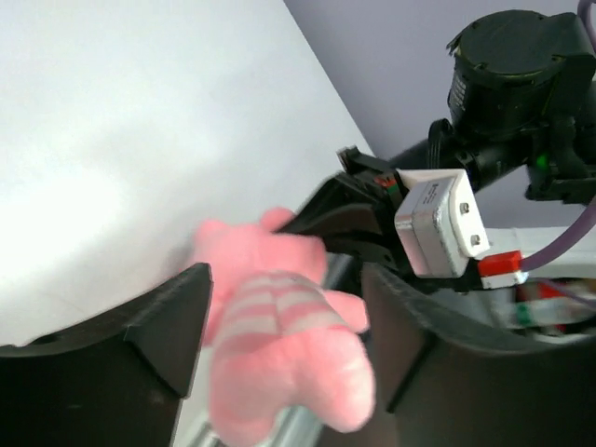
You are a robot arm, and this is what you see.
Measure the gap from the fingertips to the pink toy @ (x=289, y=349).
roughly 5.2 centimeters
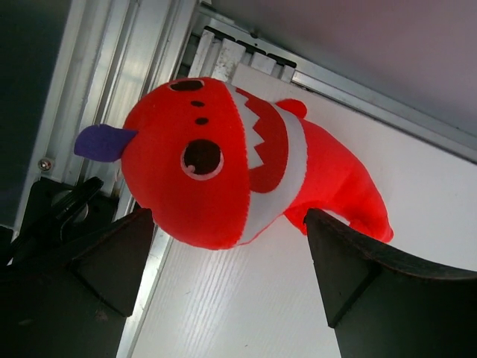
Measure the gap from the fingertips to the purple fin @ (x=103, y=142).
roughly 8.6 centimeters
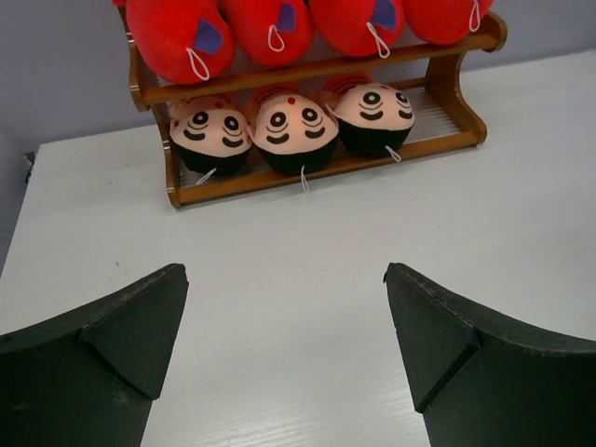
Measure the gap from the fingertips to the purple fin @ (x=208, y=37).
roughly 33.1 centimeters
